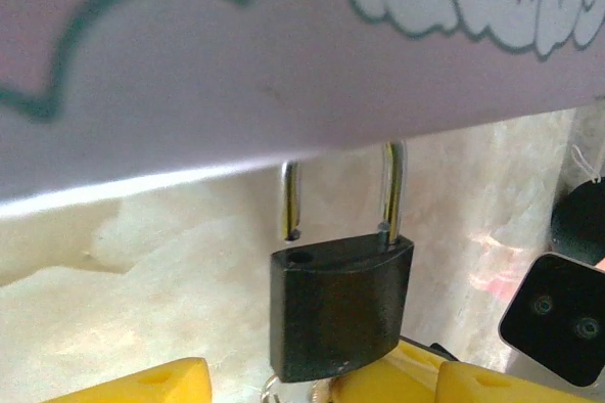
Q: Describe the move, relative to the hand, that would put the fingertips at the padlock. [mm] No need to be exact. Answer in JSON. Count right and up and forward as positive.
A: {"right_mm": 3, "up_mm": 26, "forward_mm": -2}
